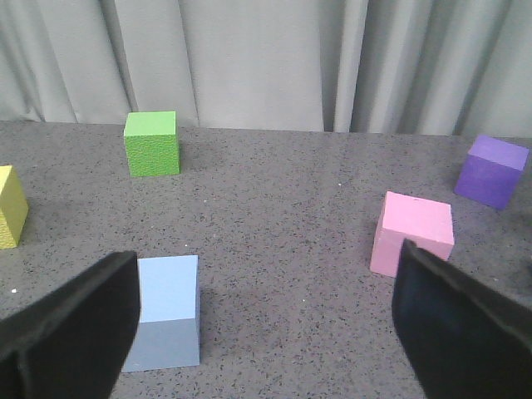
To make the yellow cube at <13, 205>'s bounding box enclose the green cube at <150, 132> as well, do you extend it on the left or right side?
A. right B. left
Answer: A.
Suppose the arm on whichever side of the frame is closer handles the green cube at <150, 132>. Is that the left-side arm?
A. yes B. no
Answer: A.
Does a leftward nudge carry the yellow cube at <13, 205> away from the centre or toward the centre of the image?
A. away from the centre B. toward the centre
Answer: A.
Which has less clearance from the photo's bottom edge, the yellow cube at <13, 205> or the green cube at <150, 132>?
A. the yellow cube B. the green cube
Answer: A.
